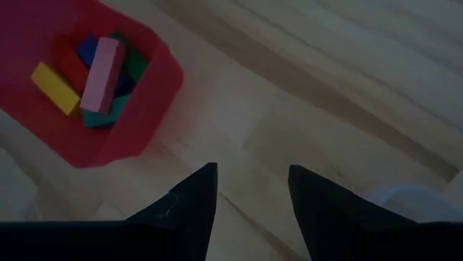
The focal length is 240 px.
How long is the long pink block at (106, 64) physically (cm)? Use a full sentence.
The length of the long pink block at (106, 64) is about 7.4 cm.
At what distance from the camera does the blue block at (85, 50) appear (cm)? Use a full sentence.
The camera depth at the blue block at (85, 50) is 25.6 cm.
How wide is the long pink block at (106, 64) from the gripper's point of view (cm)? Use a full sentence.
Width-wise, the long pink block at (106, 64) comes in at 2.7 cm.
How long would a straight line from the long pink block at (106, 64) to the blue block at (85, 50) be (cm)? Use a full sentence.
Going straight from the long pink block at (106, 64) to the blue block at (85, 50) covers 5.1 cm.
